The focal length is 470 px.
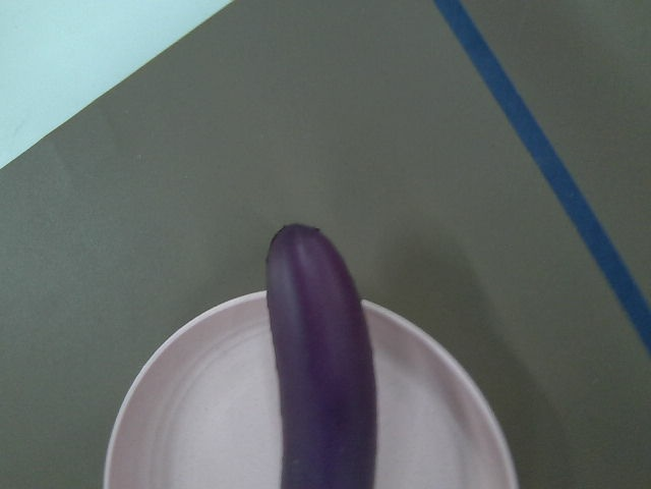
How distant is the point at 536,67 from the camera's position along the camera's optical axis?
233 millimetres

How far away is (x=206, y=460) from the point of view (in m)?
0.251

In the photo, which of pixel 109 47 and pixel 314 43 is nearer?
pixel 314 43

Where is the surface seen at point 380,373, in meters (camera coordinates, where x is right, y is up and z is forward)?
(0.028, -0.063, 0.236)

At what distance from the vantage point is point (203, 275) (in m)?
0.266

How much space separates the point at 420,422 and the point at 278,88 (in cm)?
19.1

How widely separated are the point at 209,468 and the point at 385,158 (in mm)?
188

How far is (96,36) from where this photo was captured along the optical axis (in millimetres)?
291

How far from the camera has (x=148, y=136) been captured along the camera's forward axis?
0.278 meters

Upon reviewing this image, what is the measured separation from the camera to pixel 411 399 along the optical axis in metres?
0.232

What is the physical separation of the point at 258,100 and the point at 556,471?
0.790 ft

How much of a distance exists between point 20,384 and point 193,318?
0.407ft

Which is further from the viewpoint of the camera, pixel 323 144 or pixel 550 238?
pixel 323 144

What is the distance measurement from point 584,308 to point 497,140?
0.091 m

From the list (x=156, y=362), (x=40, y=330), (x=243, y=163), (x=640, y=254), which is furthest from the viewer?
(x=40, y=330)

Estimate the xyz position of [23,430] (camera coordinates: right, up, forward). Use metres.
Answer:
(-0.185, -0.112, 0.287)

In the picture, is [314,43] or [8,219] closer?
[314,43]

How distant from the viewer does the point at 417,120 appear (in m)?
0.245

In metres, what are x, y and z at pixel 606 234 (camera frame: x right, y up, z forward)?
(0.133, 0.006, 0.223)

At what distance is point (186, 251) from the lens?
269mm

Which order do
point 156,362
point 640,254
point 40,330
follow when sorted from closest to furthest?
point 640,254 < point 156,362 < point 40,330

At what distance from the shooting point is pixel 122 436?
244 millimetres

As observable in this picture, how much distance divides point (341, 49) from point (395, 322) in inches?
5.82
